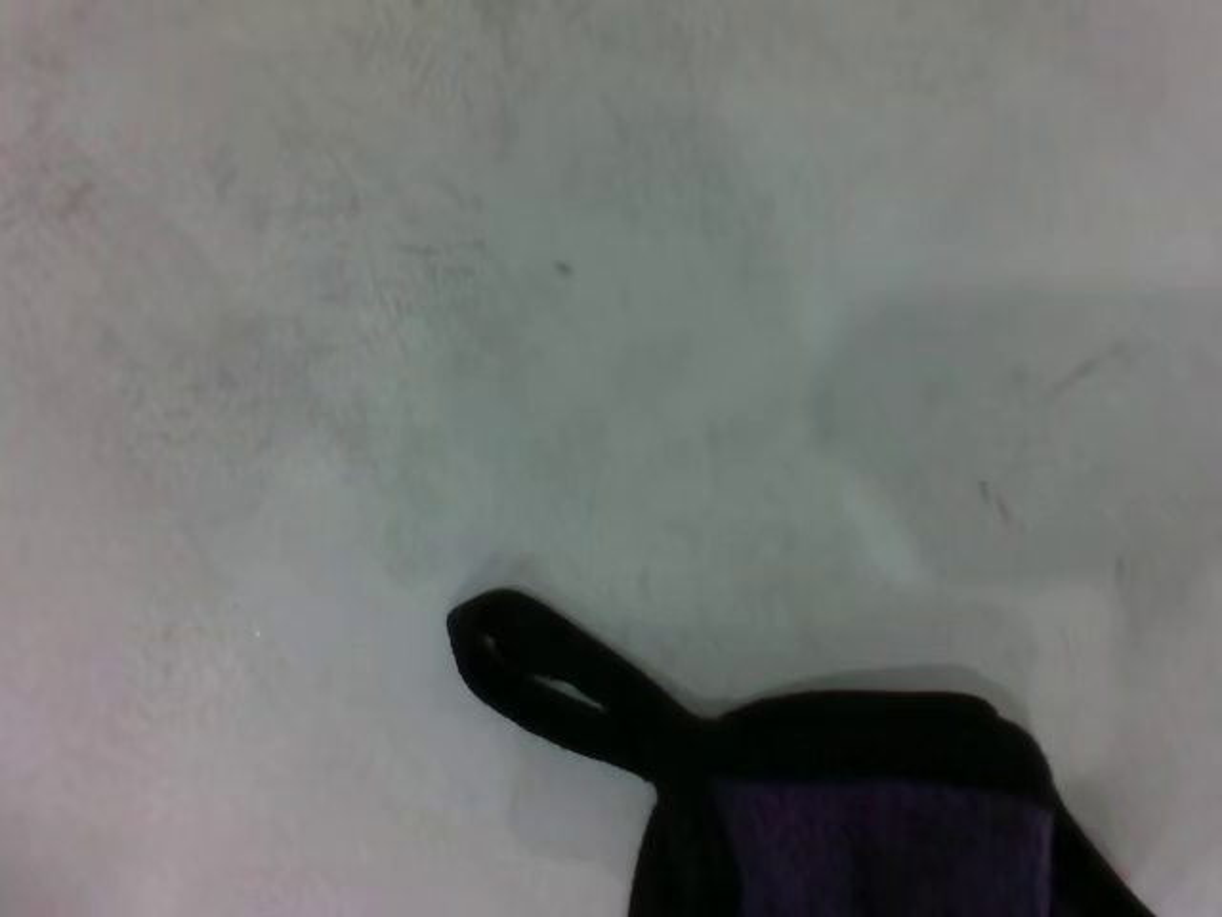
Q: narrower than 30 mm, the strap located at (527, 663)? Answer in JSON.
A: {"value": true}
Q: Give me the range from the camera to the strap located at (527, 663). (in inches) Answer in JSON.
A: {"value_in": 7.6}
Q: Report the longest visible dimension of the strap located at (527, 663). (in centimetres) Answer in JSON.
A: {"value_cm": 4.6}
